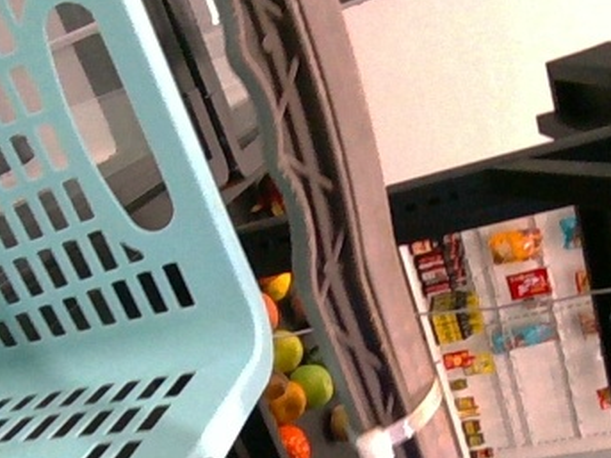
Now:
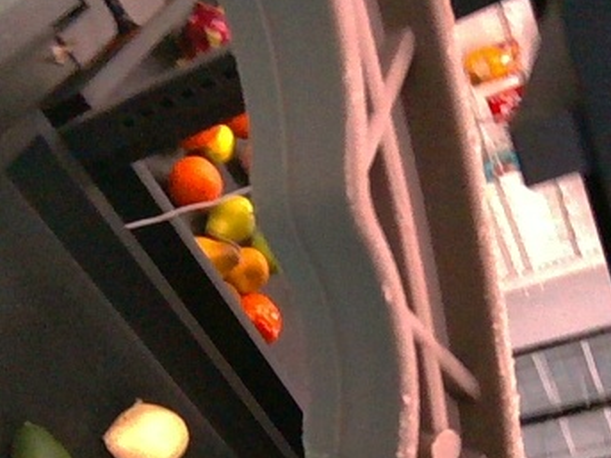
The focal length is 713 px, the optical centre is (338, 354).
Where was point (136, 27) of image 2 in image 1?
[242, 178]
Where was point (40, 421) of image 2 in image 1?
out of view
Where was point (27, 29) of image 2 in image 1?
hidden
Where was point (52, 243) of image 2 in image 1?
hidden
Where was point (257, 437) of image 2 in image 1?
out of view
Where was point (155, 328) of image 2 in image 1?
hidden
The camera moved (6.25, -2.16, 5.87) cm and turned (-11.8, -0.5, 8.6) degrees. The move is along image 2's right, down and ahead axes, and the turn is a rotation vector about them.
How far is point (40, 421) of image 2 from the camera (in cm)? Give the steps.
Match in image 1: out of view, so can't triangulate
Depth by eye ≈ 69.5 cm
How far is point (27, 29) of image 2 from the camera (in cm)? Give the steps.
Match in image 1: hidden, so can't triangulate
Depth by eye ≈ 60.6 cm
